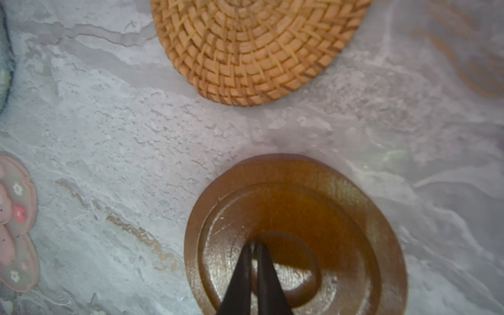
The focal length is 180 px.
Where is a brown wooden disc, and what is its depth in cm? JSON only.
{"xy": [281, 199], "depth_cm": 8.6}
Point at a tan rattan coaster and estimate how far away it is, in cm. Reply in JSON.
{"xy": [247, 49], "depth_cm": 8.4}
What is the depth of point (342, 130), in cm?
8.4
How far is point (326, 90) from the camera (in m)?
0.083
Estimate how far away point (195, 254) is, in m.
0.102
